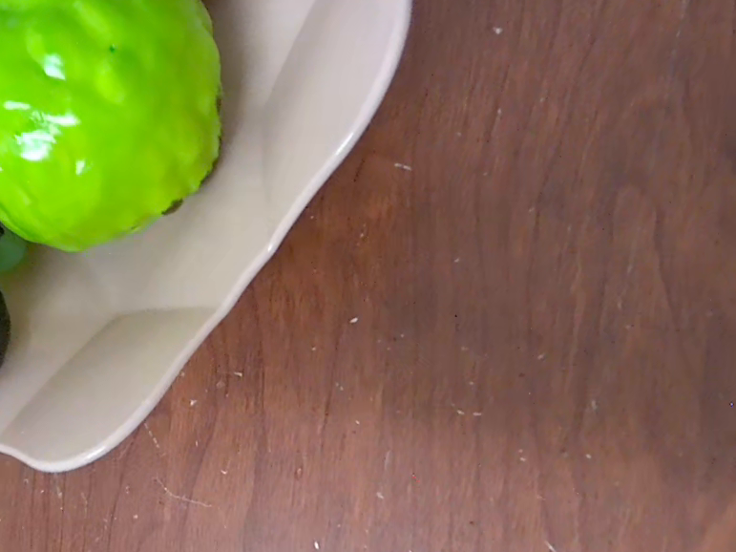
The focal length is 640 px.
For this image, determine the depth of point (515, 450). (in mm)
188
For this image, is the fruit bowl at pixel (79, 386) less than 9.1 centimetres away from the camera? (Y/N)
N.
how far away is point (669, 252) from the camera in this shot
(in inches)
7.6
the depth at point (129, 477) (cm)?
19.6
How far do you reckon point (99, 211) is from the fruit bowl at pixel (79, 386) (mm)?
42
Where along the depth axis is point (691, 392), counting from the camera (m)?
0.187
